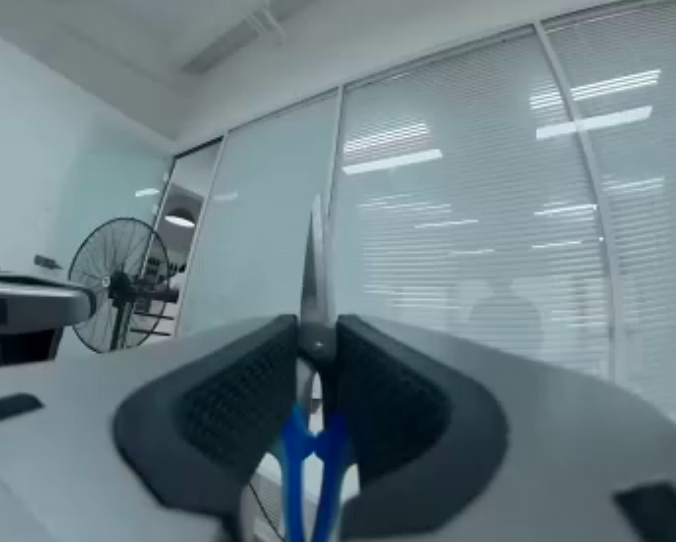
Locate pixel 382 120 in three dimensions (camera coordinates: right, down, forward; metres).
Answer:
(0.222, -0.695, 1.268)

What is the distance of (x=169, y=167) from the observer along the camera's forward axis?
2398 mm

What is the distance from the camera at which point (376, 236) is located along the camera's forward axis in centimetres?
121.5

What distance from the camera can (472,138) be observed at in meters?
1.027

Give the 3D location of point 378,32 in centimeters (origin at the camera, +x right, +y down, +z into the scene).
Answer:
(26.1, -132.5, 131.4)

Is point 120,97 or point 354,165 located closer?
point 354,165

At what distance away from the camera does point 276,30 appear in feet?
5.745

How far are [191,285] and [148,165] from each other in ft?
4.431

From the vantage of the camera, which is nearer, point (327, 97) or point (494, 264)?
point (494, 264)

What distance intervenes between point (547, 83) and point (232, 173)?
1782 millimetres

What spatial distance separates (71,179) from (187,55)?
158.0 centimetres

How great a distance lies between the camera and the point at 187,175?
2.371 meters

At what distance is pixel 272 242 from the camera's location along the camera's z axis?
148.7 centimetres

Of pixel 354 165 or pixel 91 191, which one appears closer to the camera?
pixel 354 165

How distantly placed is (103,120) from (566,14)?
10.506 ft

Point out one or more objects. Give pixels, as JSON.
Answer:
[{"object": "scissors", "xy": [309, 476]}]

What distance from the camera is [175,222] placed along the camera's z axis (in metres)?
2.486

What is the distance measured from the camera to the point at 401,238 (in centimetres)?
115.3
